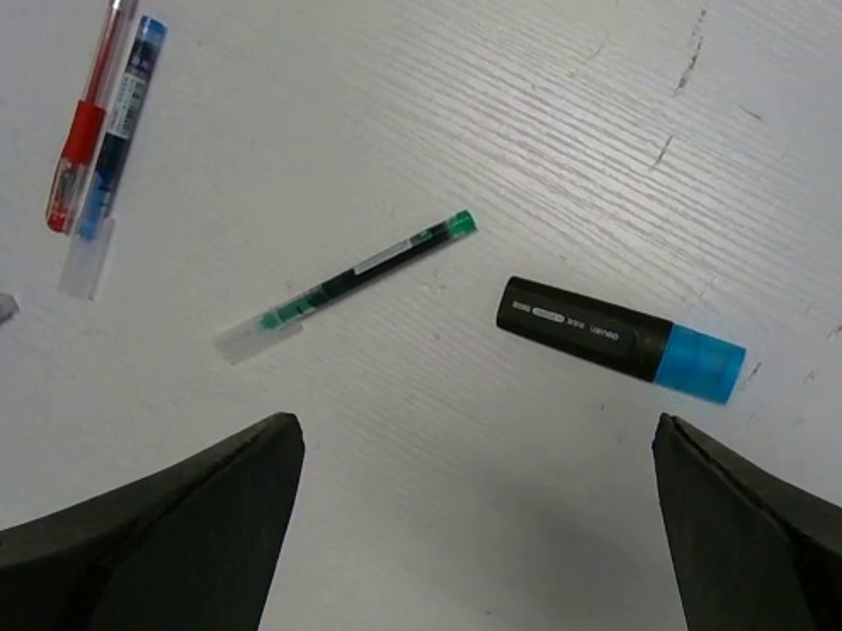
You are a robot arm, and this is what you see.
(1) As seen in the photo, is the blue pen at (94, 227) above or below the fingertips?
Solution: Above.
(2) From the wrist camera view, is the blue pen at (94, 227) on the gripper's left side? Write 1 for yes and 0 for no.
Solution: 1
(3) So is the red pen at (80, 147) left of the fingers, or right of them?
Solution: Left.
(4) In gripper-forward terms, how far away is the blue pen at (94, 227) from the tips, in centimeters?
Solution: 18 cm.
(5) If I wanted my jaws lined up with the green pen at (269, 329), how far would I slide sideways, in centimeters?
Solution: 11 cm left.
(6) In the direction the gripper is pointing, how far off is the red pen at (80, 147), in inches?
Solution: 8 in.
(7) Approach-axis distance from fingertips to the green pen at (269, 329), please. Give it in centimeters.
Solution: 13 cm.
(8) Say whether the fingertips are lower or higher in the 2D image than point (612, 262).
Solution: Lower.
